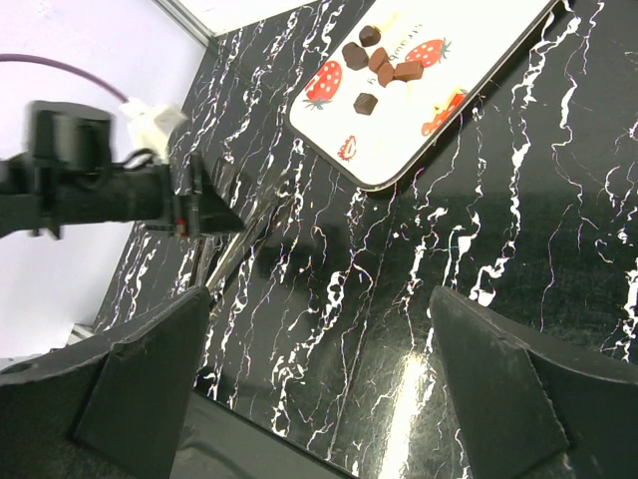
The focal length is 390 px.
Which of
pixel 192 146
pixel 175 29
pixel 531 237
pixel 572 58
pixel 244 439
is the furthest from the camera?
pixel 175 29

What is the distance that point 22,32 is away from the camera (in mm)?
683

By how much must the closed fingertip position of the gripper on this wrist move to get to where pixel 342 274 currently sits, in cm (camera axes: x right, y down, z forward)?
(2.5, 1.9, 33.1)

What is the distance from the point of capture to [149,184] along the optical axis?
43.0 cm

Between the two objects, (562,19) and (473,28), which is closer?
(562,19)

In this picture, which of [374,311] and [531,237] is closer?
[531,237]

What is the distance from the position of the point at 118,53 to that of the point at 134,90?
7.5cm

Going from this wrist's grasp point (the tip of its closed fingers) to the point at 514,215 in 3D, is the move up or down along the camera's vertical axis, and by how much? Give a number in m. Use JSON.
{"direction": "up", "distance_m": 0.048}

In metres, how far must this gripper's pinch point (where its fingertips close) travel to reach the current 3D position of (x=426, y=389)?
0.281

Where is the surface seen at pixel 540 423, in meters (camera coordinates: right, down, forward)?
(0.043, 0.035, 0.076)

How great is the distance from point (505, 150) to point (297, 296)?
299 millimetres

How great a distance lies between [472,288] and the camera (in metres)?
0.389

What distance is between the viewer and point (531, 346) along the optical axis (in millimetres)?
85

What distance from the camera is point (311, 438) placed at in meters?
0.430

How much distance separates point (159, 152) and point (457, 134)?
13.71 inches

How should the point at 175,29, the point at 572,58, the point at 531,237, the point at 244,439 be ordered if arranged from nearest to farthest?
the point at 531,237
the point at 572,58
the point at 244,439
the point at 175,29

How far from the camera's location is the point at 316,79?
624 mm

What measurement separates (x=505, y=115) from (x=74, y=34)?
794 mm

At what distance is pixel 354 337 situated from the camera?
1.453 feet

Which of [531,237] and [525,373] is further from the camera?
[531,237]

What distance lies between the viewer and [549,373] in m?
0.072

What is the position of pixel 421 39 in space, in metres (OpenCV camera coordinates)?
(0.136, -0.283, 0.537)

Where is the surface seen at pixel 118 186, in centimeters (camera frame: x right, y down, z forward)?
(-21.5, -6.1, 40.7)

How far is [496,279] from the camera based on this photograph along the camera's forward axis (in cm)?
37.9

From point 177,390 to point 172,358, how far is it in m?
0.011

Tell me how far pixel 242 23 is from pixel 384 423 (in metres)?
0.843

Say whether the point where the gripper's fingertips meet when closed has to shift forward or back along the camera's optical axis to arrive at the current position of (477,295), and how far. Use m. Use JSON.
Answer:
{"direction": "forward", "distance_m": 0.235}
